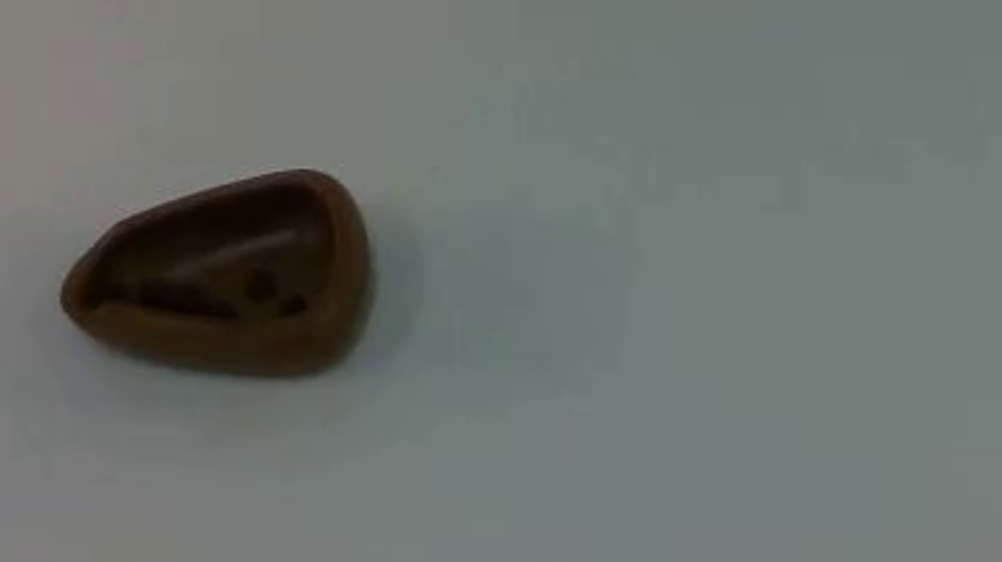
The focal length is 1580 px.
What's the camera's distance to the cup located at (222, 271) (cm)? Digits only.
50.8
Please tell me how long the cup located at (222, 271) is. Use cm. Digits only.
9.6
